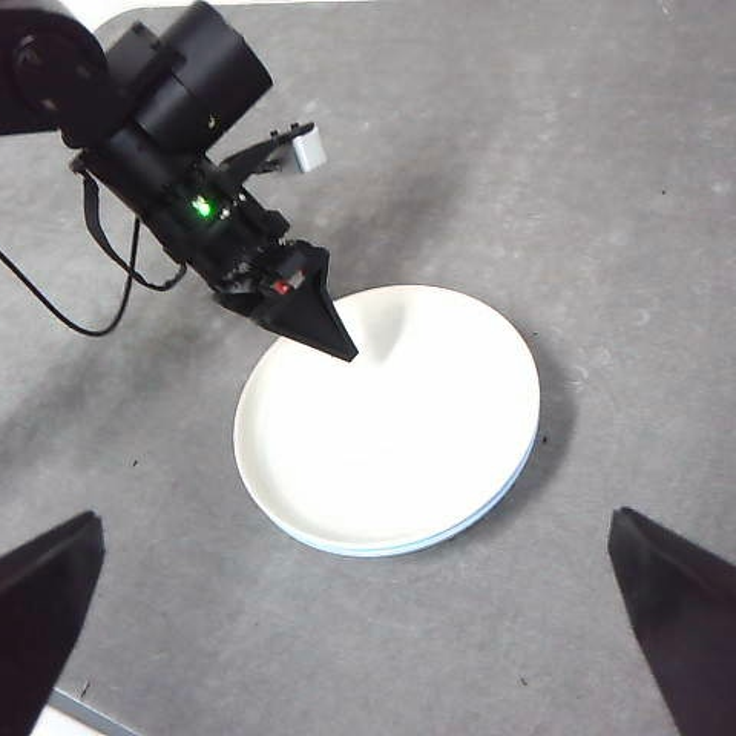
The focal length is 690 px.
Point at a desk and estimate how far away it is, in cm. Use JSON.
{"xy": [652, 186], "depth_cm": 55.4}
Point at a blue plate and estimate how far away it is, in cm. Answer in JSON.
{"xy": [500, 489], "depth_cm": 40.9}
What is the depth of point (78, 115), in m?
0.347
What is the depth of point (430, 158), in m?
0.640
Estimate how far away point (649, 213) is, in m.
0.538
